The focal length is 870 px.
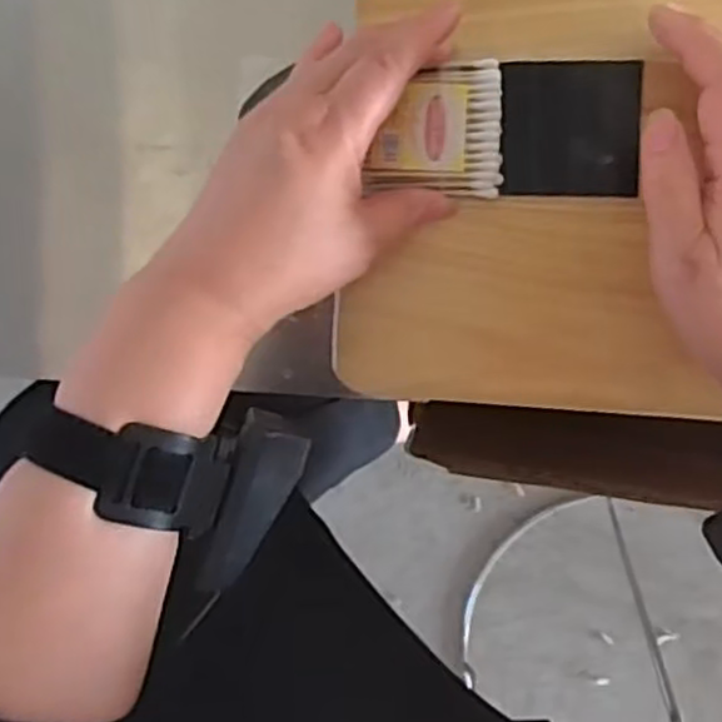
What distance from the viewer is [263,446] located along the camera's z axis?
35.3 cm

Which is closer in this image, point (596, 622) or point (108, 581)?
point (108, 581)

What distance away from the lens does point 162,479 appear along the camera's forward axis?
1.075 feet

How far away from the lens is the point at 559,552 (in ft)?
3.011

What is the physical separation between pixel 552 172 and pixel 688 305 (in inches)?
3.95

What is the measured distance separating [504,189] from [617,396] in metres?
0.107

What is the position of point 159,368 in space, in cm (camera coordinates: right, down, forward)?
(-7.1, 0.1, 32.9)

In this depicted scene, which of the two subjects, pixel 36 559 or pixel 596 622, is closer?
pixel 36 559

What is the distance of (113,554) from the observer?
0.324 meters

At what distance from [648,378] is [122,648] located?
238 mm

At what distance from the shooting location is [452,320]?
39.8cm

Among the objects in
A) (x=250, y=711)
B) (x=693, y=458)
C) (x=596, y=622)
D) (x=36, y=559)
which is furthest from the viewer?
(x=596, y=622)

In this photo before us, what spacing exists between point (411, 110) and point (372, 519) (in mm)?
628

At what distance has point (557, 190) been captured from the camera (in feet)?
1.254

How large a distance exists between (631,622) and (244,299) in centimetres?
72.0

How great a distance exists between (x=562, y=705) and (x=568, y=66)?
0.743 meters

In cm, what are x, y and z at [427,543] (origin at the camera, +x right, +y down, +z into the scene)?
(7.6, 19.1, 93.6)

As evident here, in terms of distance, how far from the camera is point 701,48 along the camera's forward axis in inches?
11.96

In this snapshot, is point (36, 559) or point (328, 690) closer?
point (36, 559)

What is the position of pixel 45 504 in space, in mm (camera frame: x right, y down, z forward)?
(-107, 48, 321)

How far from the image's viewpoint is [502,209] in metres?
0.385

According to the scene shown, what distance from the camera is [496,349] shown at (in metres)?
0.396

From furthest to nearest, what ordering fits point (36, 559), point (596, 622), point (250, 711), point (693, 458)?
point (596, 622)
point (250, 711)
point (693, 458)
point (36, 559)
